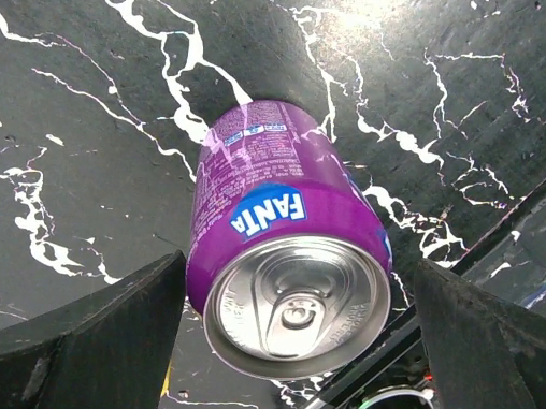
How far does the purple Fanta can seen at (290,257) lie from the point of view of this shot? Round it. 11 centimeters
